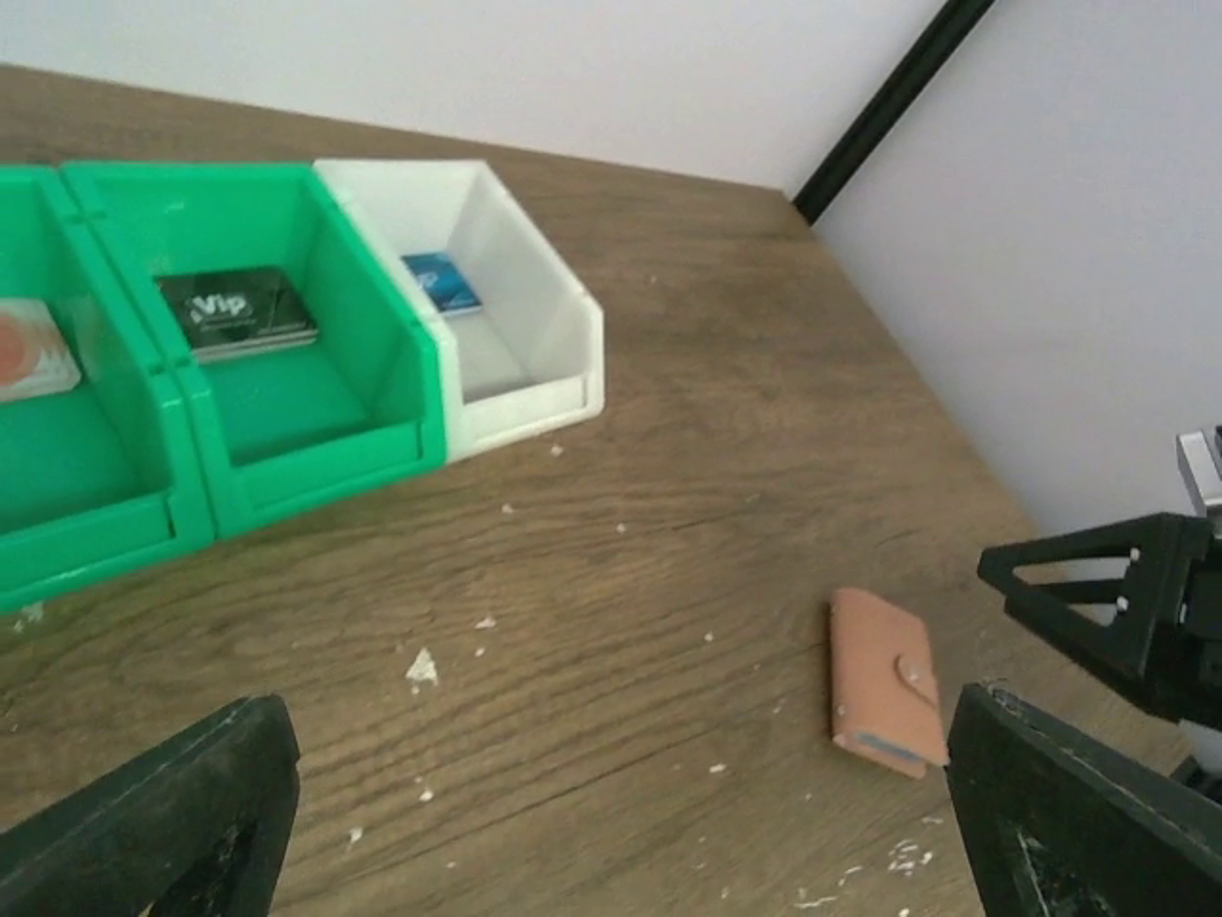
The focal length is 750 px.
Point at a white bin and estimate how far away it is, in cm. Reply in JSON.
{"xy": [524, 354], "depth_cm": 50.8}
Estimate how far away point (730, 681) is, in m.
0.444
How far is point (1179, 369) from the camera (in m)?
0.656
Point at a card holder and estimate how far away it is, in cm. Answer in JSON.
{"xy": [884, 686], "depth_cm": 46.9}
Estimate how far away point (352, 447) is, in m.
0.359
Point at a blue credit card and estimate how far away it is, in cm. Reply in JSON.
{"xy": [434, 268], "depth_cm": 51.9}
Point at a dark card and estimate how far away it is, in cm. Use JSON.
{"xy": [249, 310], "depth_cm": 41.9}
